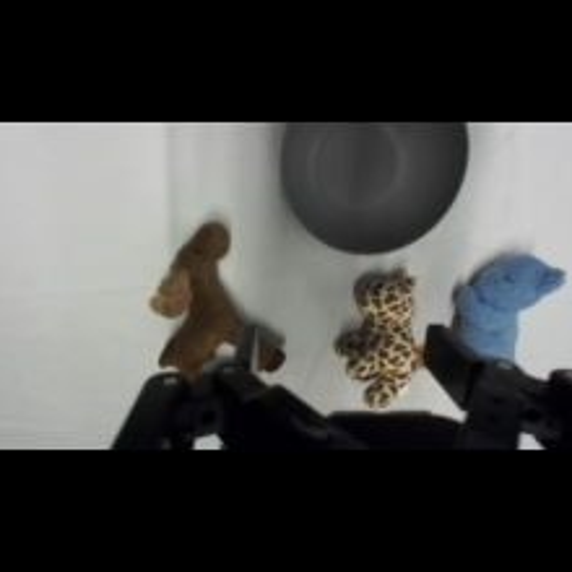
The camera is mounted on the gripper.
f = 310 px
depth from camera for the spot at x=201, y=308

Approximately 14.0 in

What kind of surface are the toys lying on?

A plain white surface

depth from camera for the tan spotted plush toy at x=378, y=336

Approximately 14.3 in

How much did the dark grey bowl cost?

I can't tell the bowl's price from the photo.

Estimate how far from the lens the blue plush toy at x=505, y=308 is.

Approximately 13.8 in

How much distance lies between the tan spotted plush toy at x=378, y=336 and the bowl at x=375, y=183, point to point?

Approximately 6.9 in

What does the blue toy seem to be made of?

Soft plush fabric

